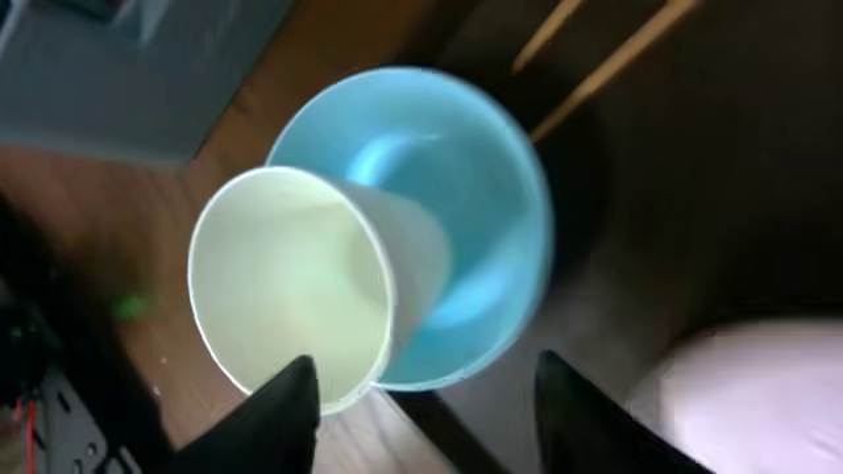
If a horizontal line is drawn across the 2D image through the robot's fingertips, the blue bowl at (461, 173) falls above it.
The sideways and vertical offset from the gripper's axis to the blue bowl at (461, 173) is 0.7 inches right and 0.7 inches up.
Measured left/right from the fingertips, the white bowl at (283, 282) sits 1.9 inches left.
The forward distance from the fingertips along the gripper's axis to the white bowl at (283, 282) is 2.5 inches.
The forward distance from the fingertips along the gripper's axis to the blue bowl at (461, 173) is 4.2 inches.
